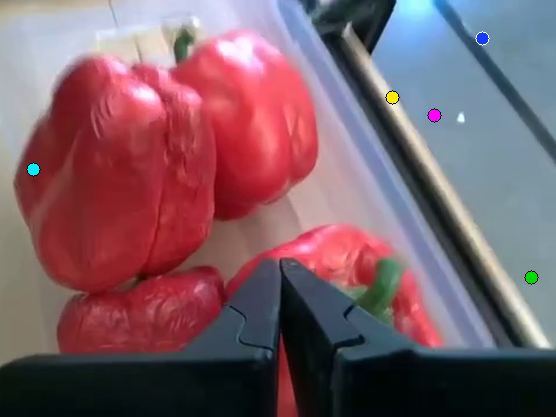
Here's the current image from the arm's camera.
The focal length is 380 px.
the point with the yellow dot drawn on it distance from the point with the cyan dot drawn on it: 21.5 centimetres
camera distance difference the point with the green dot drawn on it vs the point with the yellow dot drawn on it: 99.0 centimetres
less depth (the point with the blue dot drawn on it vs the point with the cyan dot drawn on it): the point with the cyan dot drawn on it
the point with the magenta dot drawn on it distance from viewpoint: 146.4 centimetres
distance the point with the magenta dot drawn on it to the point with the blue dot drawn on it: 55.0 centimetres
